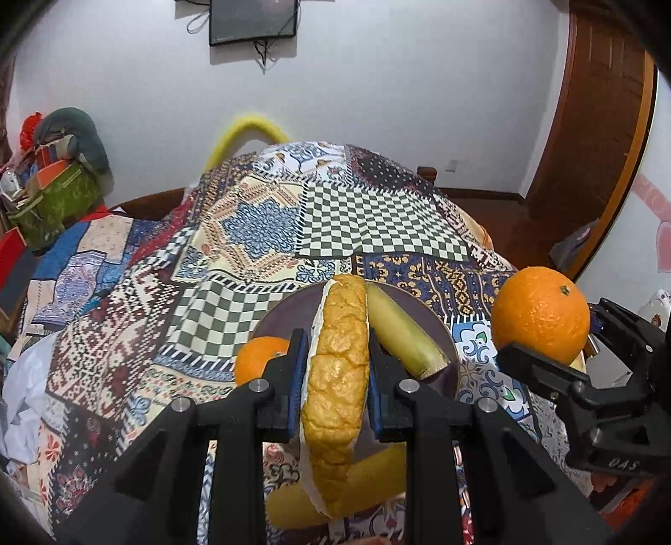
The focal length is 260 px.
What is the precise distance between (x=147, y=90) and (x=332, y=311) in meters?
1.474

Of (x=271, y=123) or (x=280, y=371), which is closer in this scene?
(x=280, y=371)

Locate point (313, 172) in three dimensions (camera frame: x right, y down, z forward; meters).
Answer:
(-0.042, -0.197, 0.483)

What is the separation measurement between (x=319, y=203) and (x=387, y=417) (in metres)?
0.407

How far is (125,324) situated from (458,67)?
1739 mm

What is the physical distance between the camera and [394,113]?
3.986 ft

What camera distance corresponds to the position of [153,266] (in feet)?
0.918

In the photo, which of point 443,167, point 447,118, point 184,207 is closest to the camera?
point 184,207

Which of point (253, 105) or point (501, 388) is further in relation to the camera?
point (253, 105)

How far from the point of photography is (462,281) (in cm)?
30.8

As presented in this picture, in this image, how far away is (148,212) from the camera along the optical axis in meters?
0.679

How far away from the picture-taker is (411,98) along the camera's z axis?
115.6cm

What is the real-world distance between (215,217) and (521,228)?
197.5cm

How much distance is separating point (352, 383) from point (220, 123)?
4.541ft

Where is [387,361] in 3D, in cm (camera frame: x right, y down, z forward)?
(1.9, 3.3, 9.1)

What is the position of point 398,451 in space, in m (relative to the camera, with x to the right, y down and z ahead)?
(0.041, 0.117, 0.137)

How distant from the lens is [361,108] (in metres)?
1.173

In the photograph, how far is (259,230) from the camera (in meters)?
0.385

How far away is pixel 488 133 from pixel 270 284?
1818 millimetres

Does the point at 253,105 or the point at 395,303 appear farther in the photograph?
the point at 253,105

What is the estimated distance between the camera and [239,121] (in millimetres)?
1083

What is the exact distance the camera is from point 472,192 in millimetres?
1726

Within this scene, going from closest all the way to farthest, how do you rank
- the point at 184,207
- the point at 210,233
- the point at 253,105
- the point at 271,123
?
the point at 210,233, the point at 184,207, the point at 253,105, the point at 271,123
